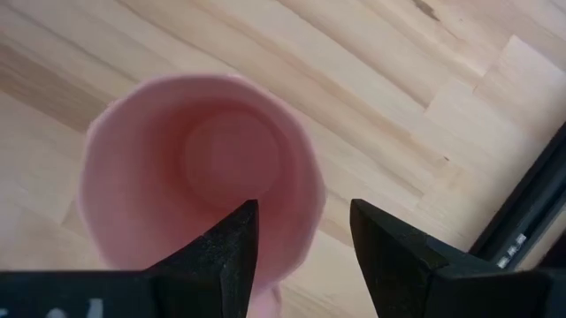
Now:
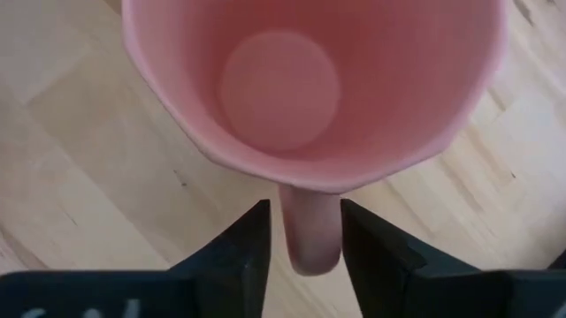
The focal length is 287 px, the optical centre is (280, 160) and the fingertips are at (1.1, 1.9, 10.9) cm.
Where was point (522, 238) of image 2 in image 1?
[465, 207]
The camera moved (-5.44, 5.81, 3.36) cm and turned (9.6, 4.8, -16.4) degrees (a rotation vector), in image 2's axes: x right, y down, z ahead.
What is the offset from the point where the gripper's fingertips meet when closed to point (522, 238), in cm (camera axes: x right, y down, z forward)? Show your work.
Same point in image 1: (465, 207)
Lens distortion: small
With the camera's turn undone = (465, 207) rotated by (-9.6, -4.8, 16.4) degrees = (415, 303)
Shift in x = 415 - 522 = -107 px
Pixels from centre = 415 - 280 = 135 px
Depth = (focal length · move right - pixels from centre · move ahead) / shift = (287 · (-5.44) - 135 · 3.36) / (-107) = (-1561.28 - 453.6) / (-107) = -2014.88 / (-107) = 18.8 cm
Right of the camera ≈ 16.0 cm
Down from the camera ≈ 5.2 cm
Offset = (right, down, depth) - fingertips = (16.0, 5.2, 18.8) - (1.1, 1.9, 10.9) = (14.9, 3.3, 7.9) cm
Between the fingers? no
